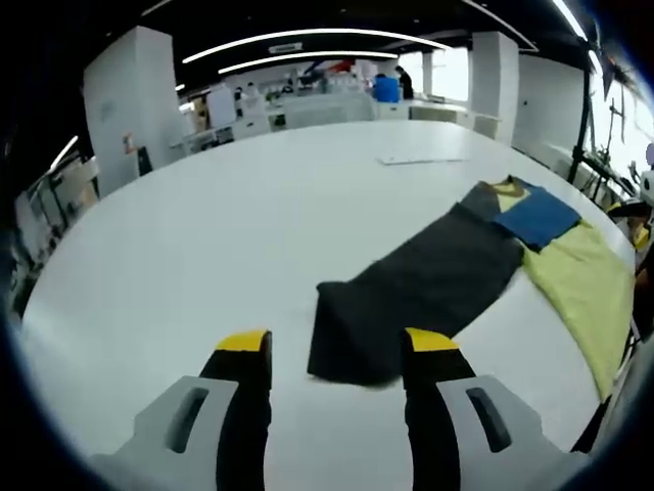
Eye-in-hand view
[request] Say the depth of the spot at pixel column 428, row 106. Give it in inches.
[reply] ~88.9 in
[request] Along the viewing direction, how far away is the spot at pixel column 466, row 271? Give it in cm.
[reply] ~20.4 cm
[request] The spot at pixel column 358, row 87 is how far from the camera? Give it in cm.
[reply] ~194.5 cm
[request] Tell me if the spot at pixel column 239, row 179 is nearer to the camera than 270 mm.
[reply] Nope
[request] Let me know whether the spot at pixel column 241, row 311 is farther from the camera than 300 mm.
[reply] Nope
